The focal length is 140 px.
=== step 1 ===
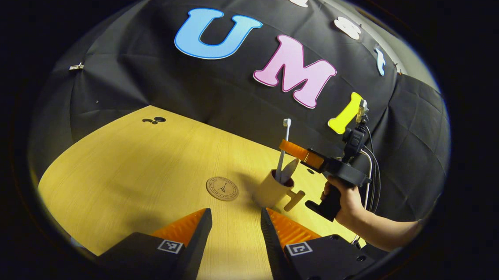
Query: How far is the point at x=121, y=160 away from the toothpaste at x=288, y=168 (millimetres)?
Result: 419mm
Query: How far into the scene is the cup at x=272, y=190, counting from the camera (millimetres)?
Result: 321mm
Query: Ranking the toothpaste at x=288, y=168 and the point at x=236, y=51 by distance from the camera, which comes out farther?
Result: The point at x=236, y=51
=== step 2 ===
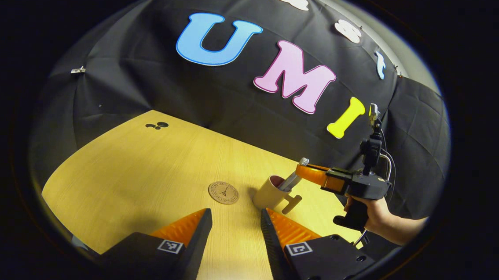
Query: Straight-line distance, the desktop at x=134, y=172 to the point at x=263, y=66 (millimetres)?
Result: 636mm
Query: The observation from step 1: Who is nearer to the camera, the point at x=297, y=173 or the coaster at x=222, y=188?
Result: The coaster at x=222, y=188
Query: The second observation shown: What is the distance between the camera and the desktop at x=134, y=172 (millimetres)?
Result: 252mm
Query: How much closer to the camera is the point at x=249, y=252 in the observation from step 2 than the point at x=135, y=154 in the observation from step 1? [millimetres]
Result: 80mm
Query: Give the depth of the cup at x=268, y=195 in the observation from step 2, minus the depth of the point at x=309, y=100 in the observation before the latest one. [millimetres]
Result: -297mm
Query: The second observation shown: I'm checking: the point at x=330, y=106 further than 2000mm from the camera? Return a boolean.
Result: False
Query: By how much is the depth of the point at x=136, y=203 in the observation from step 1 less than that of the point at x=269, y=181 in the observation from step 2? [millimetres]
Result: 176mm
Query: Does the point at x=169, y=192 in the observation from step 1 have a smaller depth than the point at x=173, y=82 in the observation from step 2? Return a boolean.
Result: True
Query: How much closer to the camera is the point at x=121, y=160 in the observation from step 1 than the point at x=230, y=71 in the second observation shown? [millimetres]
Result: 312mm
